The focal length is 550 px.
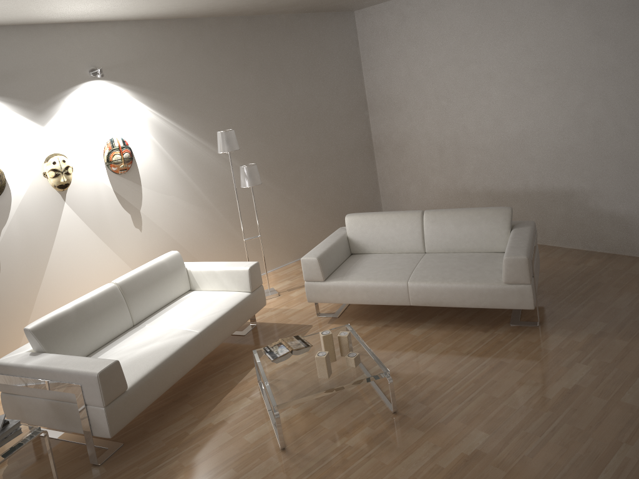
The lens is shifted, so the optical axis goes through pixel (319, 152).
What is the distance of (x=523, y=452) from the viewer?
2712 mm

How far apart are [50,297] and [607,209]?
498 centimetres

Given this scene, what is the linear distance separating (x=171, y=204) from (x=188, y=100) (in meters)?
1.04

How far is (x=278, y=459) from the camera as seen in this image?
9.64 feet

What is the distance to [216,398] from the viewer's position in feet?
11.9

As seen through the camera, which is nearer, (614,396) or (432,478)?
(432,478)

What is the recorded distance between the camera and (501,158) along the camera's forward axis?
18.9ft

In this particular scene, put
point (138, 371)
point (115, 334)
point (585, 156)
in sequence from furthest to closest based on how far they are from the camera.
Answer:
1. point (585, 156)
2. point (115, 334)
3. point (138, 371)

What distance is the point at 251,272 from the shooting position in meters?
4.44

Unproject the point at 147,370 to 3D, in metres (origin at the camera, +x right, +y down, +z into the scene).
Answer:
(-1.06, 1.34, 3.37)

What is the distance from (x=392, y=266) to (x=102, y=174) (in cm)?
267

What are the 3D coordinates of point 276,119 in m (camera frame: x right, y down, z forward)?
(-0.48, -0.37, 6.12)

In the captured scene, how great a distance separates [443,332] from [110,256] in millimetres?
2963

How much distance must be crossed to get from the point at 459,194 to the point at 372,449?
3757 millimetres

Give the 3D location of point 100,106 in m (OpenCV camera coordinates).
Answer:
(-1.95, -0.41, 4.87)

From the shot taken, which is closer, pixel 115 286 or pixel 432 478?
pixel 432 478

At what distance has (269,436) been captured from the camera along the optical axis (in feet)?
10.3

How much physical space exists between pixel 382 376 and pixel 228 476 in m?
0.98

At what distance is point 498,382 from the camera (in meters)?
3.33

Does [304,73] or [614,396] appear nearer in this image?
[614,396]

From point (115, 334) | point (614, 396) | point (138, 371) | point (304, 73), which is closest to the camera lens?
point (614, 396)

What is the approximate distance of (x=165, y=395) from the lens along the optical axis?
12.4 feet

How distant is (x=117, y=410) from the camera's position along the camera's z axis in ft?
10.1
